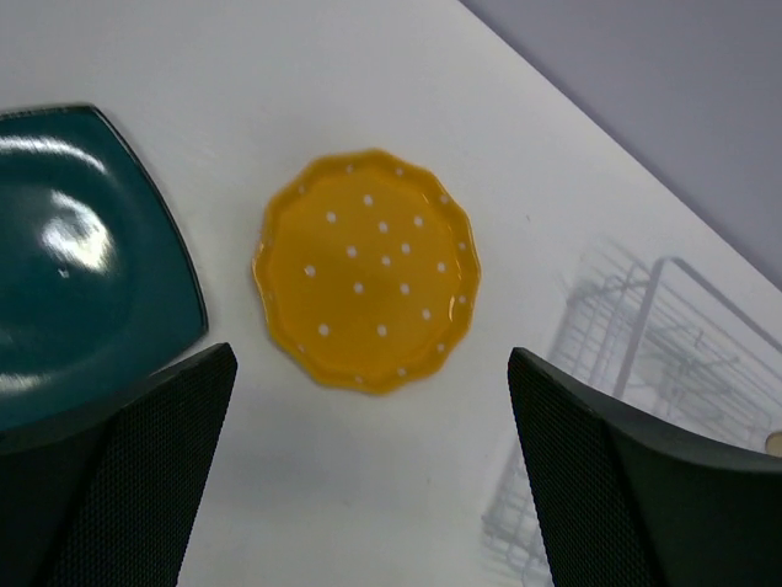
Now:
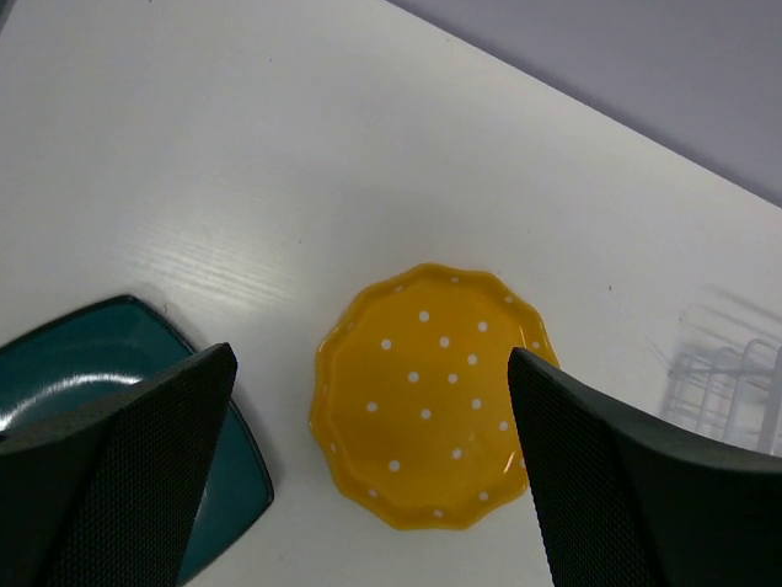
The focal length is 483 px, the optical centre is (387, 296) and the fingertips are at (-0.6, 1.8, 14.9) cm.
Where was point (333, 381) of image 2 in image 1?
[278, 238]
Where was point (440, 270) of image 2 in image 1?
[389, 158]
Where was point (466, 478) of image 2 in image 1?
[388, 353]
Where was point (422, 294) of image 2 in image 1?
[369, 180]
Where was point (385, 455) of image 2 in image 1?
[316, 318]
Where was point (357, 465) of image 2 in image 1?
[289, 320]
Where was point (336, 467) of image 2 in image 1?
[270, 314]
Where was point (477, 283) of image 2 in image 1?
[418, 181]
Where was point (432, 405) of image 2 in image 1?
[364, 281]
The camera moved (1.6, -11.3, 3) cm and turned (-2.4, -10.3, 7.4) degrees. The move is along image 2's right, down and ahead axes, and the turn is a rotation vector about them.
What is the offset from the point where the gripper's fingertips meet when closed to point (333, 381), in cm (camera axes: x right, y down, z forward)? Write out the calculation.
In image 1: (278, 238)
Lens distortion: small
With the camera's turn undone = (278, 238) rotated by (2.4, 10.3, -7.4) degrees = (358, 228)
Disparity in y = 228 - 381 = -153 px
Pixels from centre = 228 - 296 = -68 px
Depth = (focal length * move down - pixels from centre * move ahead) / disparity = (483 * (-11.3) - (-68) * 3) / (-153) = (-5457.9 - (-204)) / (-153) = -5253.9 / (-153) = 34.3 cm
Right of the camera = (x - centre x) * depth / focal length = (333 - 387) * 34.3 / 483 = -3.8 cm
Down from the camera = (y - centre y) * depth / focal length = (381 - 296) * 34.3 / 483 = 6.0 cm
From the fingertips = (right, down, depth) - fingertips = (-3.8, 6.0, 34.3) - (-0.6, 1.8, 14.9) = (-3.2, 4.2, 19.4) cm
Between the fingers? no
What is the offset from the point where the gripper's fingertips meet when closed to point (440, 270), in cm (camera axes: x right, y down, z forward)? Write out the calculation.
In image 1: (389, 158)
Lens distortion: small
With the camera's turn undone = (389, 158) rotated by (2.4, 10.3, -7.4) degrees = (457, 129)
Disparity in y = 129 - 270 = -141 px
Pixels from centre = 129 - 296 = -167 px
Depth = (focal length * move down - pixels from centre * move ahead) / disparity = (483 * (-11.3) - (-167) * 3) / (-141) = (-5457.9 - (-501)) / (-141) = -4956.9 / (-141) = 35.2 cm
Right of the camera = (x - centre x) * depth / focal length = (440 - 387) * 35.2 / 483 = 3.9 cm
Down from the camera = (y - centre y) * depth / focal length = (270 - 296) * 35.2 / 483 = -1.9 cm
From the fingertips = (right, down, depth) - fingertips = (3.9, -1.9, 35.2) - (-0.6, 1.8, 14.9) = (4.5, -3.7, 20.3) cm
Between the fingers? no
